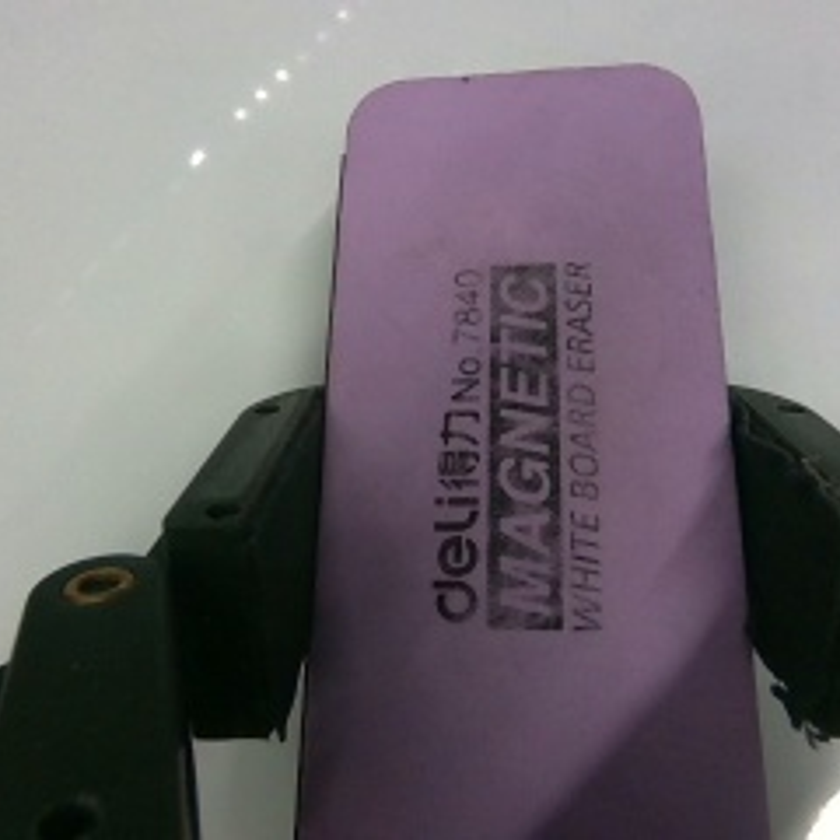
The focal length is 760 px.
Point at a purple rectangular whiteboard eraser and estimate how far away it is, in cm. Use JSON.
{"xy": [533, 705], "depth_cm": 7.7}
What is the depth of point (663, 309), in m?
0.088
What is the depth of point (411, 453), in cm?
8.5
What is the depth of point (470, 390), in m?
0.087
